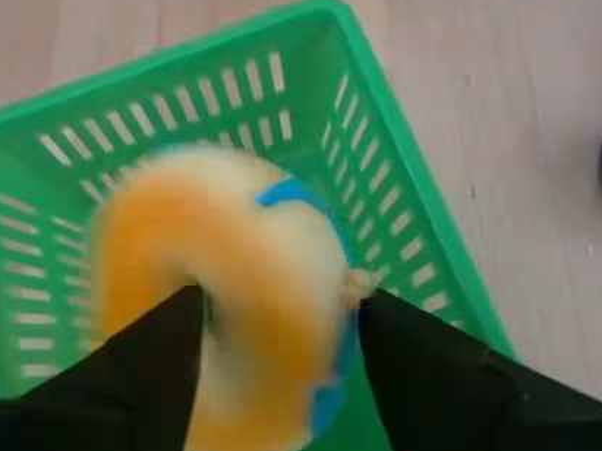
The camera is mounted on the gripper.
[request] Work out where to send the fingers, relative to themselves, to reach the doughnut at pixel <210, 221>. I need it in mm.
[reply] Left: 16 millimeters, up: 22 millimeters and back: 1 millimeter
